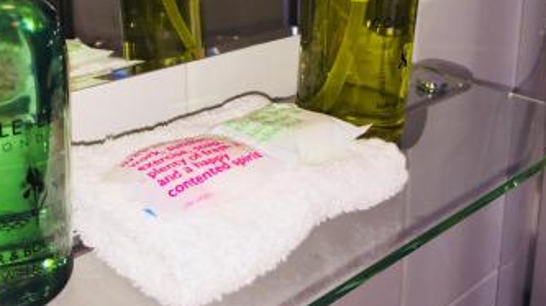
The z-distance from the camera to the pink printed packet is 473 millimeters.
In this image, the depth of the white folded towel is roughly 454 millimeters.
